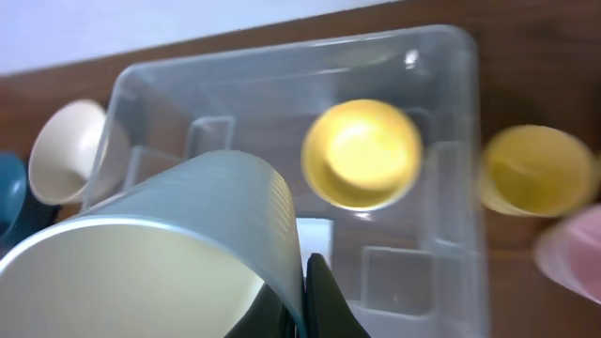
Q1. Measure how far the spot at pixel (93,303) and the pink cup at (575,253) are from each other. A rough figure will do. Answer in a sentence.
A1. The pink cup at (575,253) lies at a distance from the spot at pixel (93,303) of about 13in.

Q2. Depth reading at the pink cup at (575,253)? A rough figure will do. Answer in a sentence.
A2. From the look of it, the pink cup at (575,253) is 10in from the camera.

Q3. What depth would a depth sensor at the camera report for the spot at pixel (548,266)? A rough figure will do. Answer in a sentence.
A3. The distance between the lens and the spot at pixel (548,266) is 11in.

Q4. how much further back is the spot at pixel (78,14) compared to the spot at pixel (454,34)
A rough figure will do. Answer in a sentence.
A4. Relative to the spot at pixel (454,34), the spot at pixel (78,14) is further back by 9in.

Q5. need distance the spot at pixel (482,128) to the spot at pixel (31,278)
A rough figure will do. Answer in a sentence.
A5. A string stretched from the spot at pixel (482,128) to the spot at pixel (31,278) would measure 16in.

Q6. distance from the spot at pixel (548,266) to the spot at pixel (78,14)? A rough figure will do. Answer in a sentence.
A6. Measured point to point, the spot at pixel (548,266) and the spot at pixel (78,14) are 28in apart.

